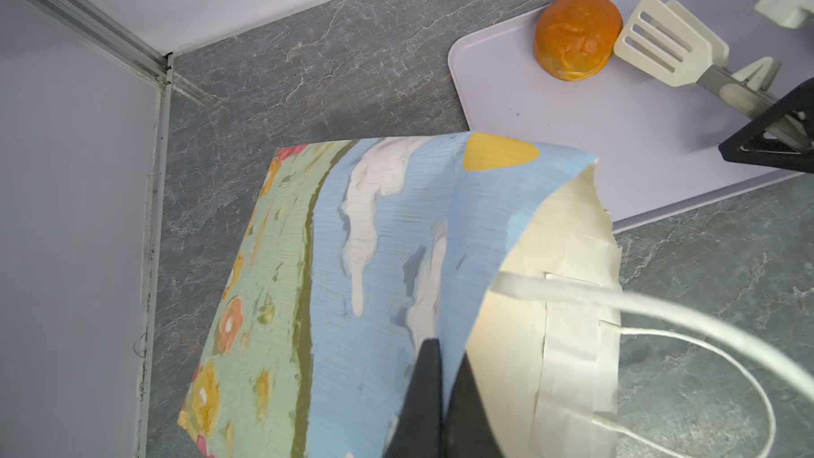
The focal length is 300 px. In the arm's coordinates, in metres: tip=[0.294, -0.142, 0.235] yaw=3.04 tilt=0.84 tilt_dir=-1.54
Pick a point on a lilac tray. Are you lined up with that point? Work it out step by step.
Lilac tray: pixel (653, 129)
Spot straight below the gripper: (466, 325)
Error right in the picture: about 0.209 m
Error up in the picture: about 0.181 m
Picture right, in the arm's axes = (cos(yaw), sin(yaw)) = (cos(3.04), sin(3.04)) = (-0.995, 0.101)
Picture up, in the arm's axes = (-sin(yaw), cos(yaw)) = (-0.101, -0.995)
Move = error right * picture right + error up * picture up = 0.209 * (-0.995, 0.101) + 0.181 * (-0.101, -0.995) = (-0.226, -0.159) m
Target = tip + move = (0.294, -0.142) + (-0.226, -0.159) = (0.068, -0.301) m
Distance to move = sqrt((-0.226)^2 + (-0.159)^2) = 0.276 m
Lined up (within 0.02 m)? 0.276 >= 0.02, so no
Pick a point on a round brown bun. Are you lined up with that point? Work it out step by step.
Round brown bun: pixel (578, 28)
Spot straight below the gripper: (466, 325)
Error right in the picture: about 0.135 m
Error up in the picture: about 0.275 m
Picture right, in the arm's axes = (cos(yaw), sin(yaw)) = (cos(3.04), sin(3.04)) = (-0.995, 0.101)
Picture up, in the arm's axes = (-sin(yaw), cos(yaw)) = (-0.101, -0.995)
Move = error right * picture right + error up * picture up = 0.135 * (-0.995, 0.101) + 0.275 * (-0.101, -0.995) = (-0.162, -0.260) m
Target = tip + move = (0.294, -0.142) + (-0.162, -0.260) = (0.132, -0.402) m
Distance to move = sqrt((-0.162)^2 + (-0.260)^2) = 0.306 m
Lined up (within 0.02 m)? 0.306 >= 0.02, so no
